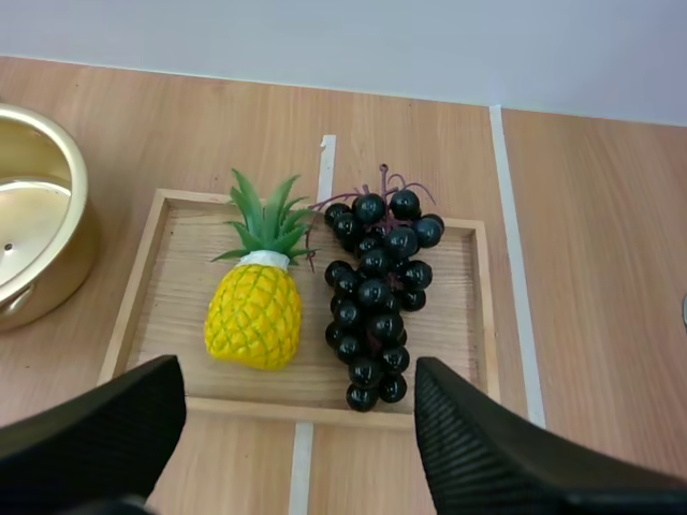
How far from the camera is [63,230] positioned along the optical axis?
0.254m

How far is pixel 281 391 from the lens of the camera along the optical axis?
0.934ft

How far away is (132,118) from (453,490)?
411 mm

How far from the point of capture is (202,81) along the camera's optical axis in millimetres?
406

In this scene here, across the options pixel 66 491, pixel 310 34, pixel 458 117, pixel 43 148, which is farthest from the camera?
pixel 458 117

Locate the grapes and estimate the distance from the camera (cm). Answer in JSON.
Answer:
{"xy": [377, 290], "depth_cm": 26.5}

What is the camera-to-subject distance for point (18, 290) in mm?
239

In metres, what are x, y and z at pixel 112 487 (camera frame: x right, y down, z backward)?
(-0.047, 0.045, -0.082)

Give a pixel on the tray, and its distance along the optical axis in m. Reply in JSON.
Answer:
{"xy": [156, 252], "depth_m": 0.316}

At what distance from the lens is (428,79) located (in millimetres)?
399

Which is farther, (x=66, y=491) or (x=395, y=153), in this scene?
(x=395, y=153)

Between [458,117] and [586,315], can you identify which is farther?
[458,117]

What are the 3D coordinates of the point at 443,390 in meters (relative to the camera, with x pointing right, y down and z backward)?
(0.021, 0.029, -0.093)

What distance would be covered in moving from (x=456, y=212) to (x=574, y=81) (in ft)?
0.582

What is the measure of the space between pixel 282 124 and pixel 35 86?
23.5cm

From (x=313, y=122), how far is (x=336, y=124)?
0.021 metres

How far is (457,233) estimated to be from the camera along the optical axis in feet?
1.119

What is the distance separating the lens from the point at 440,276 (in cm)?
33.0

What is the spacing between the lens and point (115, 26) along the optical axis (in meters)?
0.365
